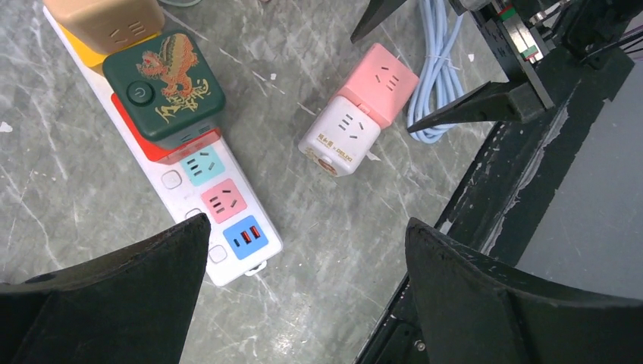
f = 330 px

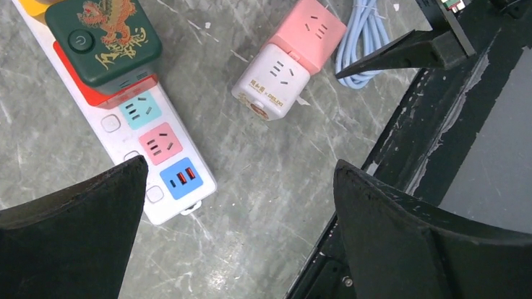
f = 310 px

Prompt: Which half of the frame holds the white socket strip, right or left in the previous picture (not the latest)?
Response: left

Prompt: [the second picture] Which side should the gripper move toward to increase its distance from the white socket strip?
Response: right

